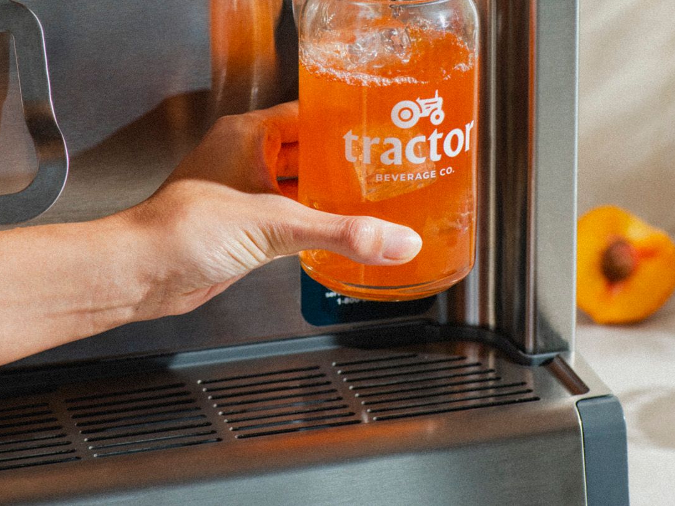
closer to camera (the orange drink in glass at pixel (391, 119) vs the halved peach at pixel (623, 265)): the orange drink in glass
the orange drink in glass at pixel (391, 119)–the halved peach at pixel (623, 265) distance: 38.5 centimetres
